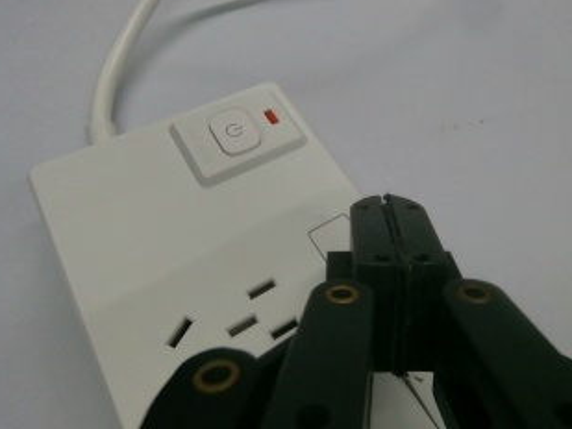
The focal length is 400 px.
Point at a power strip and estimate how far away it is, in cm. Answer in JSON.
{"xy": [193, 209], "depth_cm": 12.0}
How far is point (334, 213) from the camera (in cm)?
12.6
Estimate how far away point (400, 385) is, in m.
0.09
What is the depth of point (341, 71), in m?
0.19
